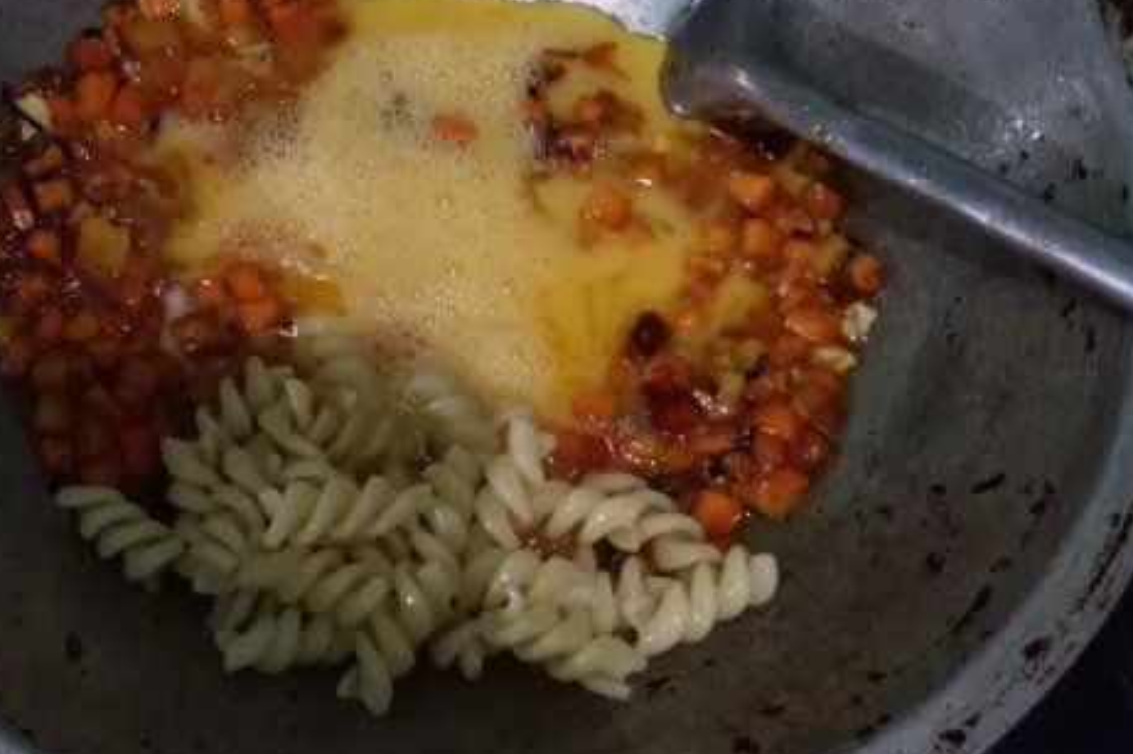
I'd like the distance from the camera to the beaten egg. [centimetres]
53.7 cm.
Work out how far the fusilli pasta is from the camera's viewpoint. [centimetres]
49.1 cm.
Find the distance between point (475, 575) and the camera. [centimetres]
48.9 cm.
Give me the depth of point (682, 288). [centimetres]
53.1 cm.
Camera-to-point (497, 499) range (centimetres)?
49.5 cm.
